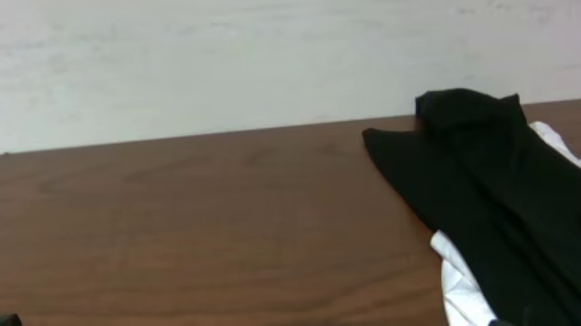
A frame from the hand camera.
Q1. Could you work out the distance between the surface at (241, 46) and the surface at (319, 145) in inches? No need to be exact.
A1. 6 inches

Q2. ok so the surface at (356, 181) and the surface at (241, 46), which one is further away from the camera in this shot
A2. the surface at (241, 46)

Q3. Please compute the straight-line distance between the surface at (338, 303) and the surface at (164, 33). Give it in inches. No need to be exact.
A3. 15 inches

